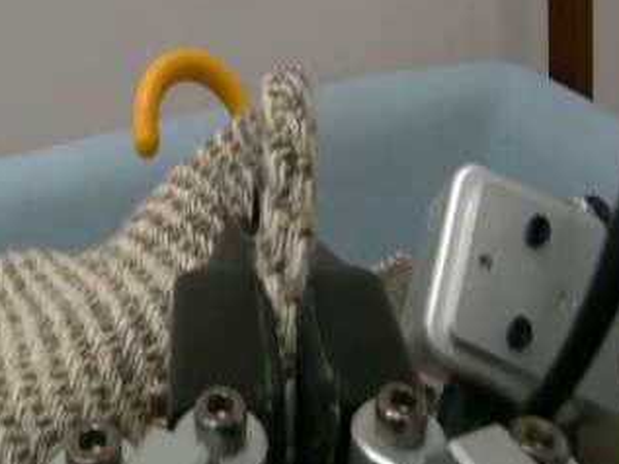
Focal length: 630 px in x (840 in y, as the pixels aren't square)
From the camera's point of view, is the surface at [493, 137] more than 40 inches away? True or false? False
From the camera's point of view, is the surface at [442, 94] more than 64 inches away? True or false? False
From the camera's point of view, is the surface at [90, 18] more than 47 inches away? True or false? False
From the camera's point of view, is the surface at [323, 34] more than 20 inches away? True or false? True
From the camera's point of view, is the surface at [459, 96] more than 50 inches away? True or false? False
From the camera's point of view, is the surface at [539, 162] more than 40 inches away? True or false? False
